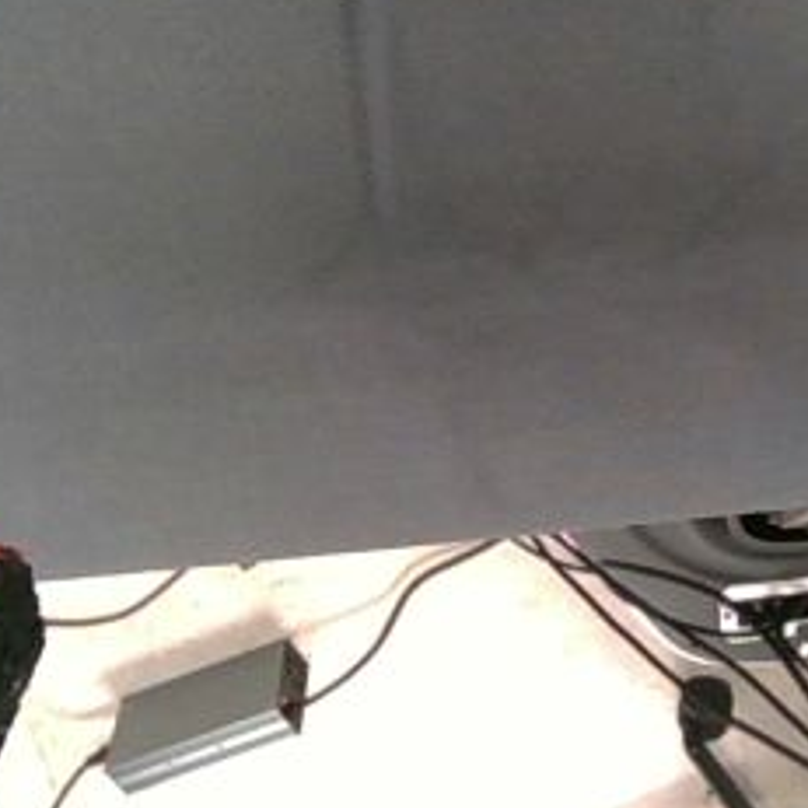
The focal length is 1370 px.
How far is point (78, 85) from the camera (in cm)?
18.1
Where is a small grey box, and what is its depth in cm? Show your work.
Pixel: (239, 704)
Edge pixels: (111, 750), (305, 679)
Span in the image = sqrt((305 - 111)^2 + (750 - 679)^2) = 207 px
True span: about 21.7 cm
Depth = focal length * true span / span in the image = 1370 * 21.7 / 207 = 143.6 cm
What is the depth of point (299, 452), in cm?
21.6
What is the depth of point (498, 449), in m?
0.219
